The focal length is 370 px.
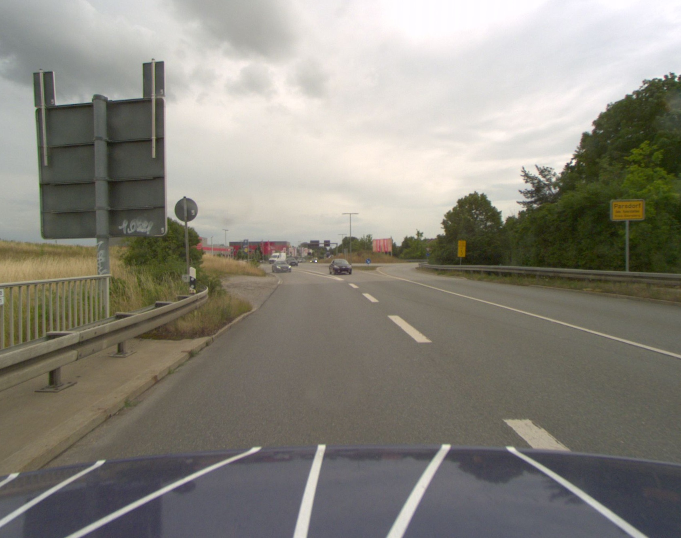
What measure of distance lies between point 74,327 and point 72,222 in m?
4.58

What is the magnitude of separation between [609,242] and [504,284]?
512 centimetres

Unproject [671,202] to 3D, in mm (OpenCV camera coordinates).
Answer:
(13833, -2788, 16222)

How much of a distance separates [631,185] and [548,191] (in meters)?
19.6

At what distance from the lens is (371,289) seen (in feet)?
55.9

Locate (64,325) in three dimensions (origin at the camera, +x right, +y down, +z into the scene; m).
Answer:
(-4.28, 0.88, 5.48)

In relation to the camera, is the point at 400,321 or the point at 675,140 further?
the point at 675,140

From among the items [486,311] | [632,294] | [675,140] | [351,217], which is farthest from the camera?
[351,217]

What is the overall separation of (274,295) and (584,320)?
11.4 m

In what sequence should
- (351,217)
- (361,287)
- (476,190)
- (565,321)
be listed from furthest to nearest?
(351,217)
(476,190)
(361,287)
(565,321)

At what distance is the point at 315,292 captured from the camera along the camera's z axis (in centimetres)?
1720

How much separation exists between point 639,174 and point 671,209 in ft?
6.43

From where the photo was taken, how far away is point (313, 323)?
9.12m

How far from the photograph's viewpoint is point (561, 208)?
2026 centimetres

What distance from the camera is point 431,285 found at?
18.2m

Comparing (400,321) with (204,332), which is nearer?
(204,332)

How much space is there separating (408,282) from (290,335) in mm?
13402

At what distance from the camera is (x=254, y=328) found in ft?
28.1

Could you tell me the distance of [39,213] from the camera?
9.35 m

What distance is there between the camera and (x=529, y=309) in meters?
10.5

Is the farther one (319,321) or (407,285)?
(407,285)

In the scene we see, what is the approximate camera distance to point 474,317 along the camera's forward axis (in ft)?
30.2

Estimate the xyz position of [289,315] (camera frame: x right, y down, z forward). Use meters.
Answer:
(-1.48, 1.33, 10.40)
